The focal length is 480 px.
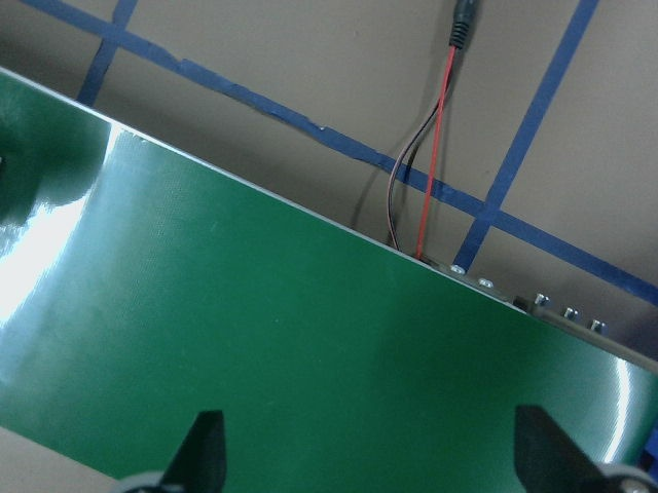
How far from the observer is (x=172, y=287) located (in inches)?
8.30

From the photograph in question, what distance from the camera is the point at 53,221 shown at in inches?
8.25

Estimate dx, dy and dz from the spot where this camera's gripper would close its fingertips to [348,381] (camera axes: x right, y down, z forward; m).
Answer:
(-0.004, 0.002, 0.053)

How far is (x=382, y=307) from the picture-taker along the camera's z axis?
0.209 meters

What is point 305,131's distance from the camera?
0.892 ft

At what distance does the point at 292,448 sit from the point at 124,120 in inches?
7.92

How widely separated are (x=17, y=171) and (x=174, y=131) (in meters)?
0.087

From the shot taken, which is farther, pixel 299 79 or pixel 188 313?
pixel 299 79

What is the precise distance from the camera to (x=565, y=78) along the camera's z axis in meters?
0.266

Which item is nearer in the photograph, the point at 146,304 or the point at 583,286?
the point at 146,304

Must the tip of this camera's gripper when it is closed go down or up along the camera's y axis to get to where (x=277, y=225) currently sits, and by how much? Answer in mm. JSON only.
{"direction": "up", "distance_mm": 68}

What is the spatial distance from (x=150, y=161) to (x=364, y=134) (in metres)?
0.120

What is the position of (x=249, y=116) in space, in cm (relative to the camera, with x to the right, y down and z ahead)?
(-4.6, -7.5, 27.2)

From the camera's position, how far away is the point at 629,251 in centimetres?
27.3

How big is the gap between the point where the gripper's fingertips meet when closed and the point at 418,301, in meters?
0.065

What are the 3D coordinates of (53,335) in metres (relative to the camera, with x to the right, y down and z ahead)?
(-0.124, 0.039, 0.213)

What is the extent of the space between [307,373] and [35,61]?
0.772 feet

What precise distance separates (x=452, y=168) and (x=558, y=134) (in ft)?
0.204

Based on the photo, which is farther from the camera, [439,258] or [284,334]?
[439,258]

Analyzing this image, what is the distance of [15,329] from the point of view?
0.700 feet

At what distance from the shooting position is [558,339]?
20.7 cm

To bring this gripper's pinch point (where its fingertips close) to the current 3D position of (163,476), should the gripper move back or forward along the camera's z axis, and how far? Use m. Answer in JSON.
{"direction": "back", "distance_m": 0.048}

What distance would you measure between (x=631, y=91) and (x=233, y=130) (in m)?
0.225

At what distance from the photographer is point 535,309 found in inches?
8.20

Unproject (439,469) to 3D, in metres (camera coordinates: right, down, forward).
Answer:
(0.049, 0.100, 0.215)
